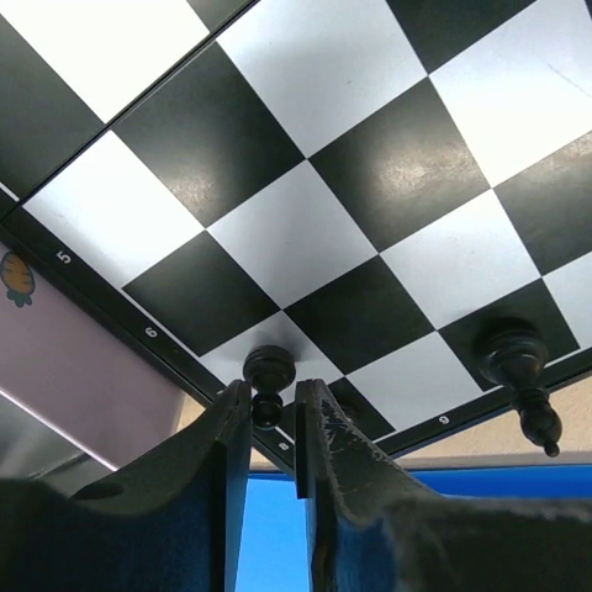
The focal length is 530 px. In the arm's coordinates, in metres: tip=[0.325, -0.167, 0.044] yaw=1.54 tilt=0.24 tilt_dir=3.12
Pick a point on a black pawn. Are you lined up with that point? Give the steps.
Black pawn: pixel (269, 370)
Spot straight below the gripper: (281, 380)
Gap right in the picture ≈ -0.004 m
Gap up in the picture ≈ 0.001 m
Picture right, in the arm's axes = (cos(yaw), sin(yaw)) = (cos(1.54), sin(1.54)) = (0.031, 1.000)
Picture up, in the arm's axes = (-sin(yaw), cos(yaw)) = (-1.000, 0.031)
Move = gap right × picture right + gap up × picture up = -0.004 × (0.031, 1.000) + 0.001 × (-1.000, 0.031) = (-0.001, -0.004) m
Target = tip + move = (0.325, -0.167) + (-0.001, -0.004) = (0.324, -0.171) m
Length of the move = √((-0.001)² + (-0.004)²) = 0.004 m
Lined up (within 0.02 m)? 0.004 < 0.02, so yes
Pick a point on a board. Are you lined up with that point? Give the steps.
Board: pixel (324, 178)
Spot straight below the gripper: (281, 380)
Gap right in the picture ≈ 0.011 m
Gap up in the picture ≈ 0.057 m
Picture right, in the arm's axes = (cos(yaw), sin(yaw)) = (cos(1.54), sin(1.54)) = (0.031, 1.000)
Picture up, in the arm's axes = (-sin(yaw), cos(yaw)) = (-1.000, 0.031)
Move = gap right × picture right + gap up × picture up = 0.011 × (0.031, 1.000) + 0.057 × (-1.000, 0.031) = (-0.057, 0.013) m
Target = tip + move = (0.325, -0.167) + (-0.057, 0.013) = (0.268, -0.154) m
Length of the move = √((-0.057)² + 0.013²) = 0.058 m
Lined up (within 0.02 m)? 0.058 ≥ 0.02, so no
